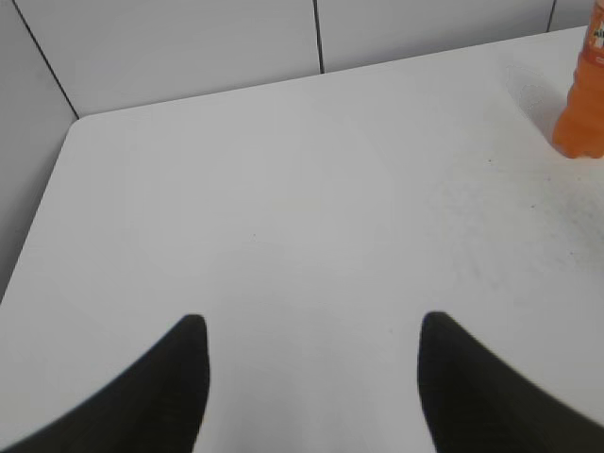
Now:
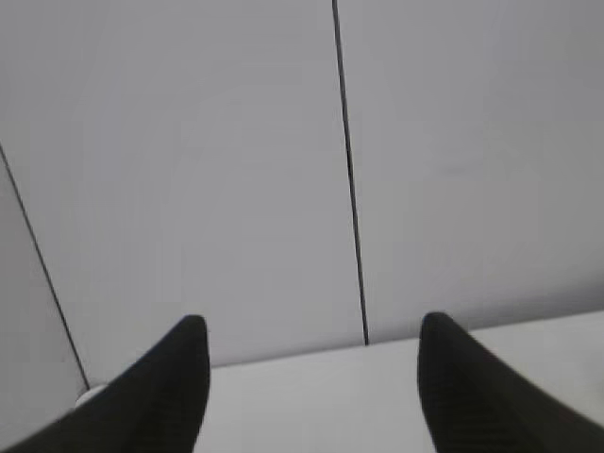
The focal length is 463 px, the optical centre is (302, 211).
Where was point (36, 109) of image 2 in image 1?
out of view
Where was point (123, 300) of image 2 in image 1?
[95, 30]
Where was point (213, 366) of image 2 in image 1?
[187, 97]
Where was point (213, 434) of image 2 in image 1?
[193, 138]
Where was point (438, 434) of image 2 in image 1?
on the gripper
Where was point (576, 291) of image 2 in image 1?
[509, 20]
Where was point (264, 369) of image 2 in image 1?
[233, 96]
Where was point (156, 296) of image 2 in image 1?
[125, 26]
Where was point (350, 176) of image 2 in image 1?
out of view
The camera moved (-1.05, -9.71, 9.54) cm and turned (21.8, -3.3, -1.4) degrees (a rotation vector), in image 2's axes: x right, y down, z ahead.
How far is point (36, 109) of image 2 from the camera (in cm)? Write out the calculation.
Match in image 1: out of view, so can't triangulate
Depth by eye: about 45.4 cm
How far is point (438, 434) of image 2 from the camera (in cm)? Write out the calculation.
Match in image 1: it moves with the camera, so can't triangulate
Depth by eye: about 10.0 cm
